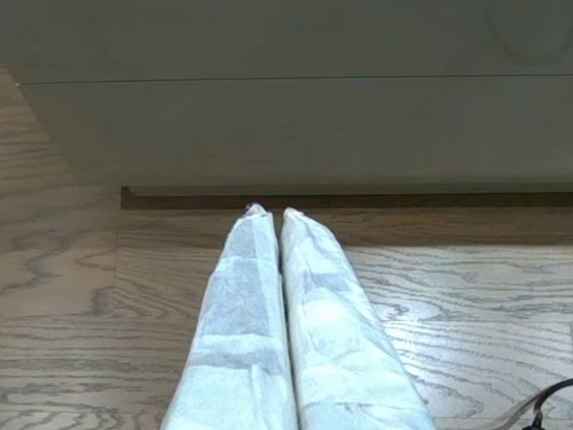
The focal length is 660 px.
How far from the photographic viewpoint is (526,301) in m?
0.94

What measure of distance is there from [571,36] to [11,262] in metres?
0.76

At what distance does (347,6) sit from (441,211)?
1.602 ft

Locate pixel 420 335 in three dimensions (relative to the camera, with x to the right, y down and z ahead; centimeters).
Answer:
(18.0, 16.7, 91.7)

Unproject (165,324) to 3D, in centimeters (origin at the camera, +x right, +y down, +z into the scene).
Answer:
(-17.2, 15.5, 90.9)

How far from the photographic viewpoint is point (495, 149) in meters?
0.82

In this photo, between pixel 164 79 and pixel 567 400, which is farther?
pixel 567 400

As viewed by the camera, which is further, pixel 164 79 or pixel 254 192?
pixel 254 192

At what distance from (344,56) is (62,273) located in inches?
21.10

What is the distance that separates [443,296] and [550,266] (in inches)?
6.16

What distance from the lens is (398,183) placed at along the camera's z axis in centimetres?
90.9

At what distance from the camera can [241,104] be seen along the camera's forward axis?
2.289ft

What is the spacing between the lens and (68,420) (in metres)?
0.85

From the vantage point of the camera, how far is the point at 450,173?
2.889ft

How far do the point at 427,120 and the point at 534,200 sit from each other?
0.34 m

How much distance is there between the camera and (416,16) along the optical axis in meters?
0.58

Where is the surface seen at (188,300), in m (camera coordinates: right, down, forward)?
(-0.141, 0.122, 0.923)

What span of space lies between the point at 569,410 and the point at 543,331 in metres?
0.11

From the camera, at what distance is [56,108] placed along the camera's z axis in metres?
0.69

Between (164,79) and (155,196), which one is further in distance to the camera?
(155,196)

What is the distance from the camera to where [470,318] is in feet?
3.05
